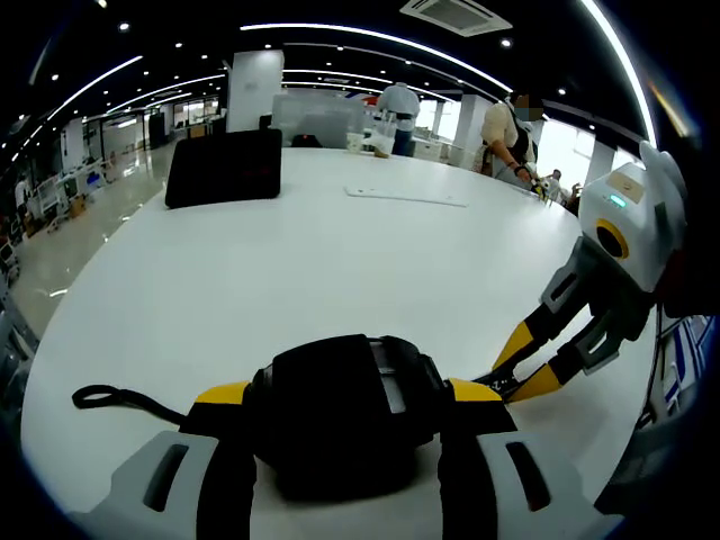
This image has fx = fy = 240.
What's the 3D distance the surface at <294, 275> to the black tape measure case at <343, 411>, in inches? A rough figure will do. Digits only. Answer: 7
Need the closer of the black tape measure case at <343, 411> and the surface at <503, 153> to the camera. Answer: black tape measure case at <343, 411>
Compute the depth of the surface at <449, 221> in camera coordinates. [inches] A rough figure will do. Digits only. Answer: 16
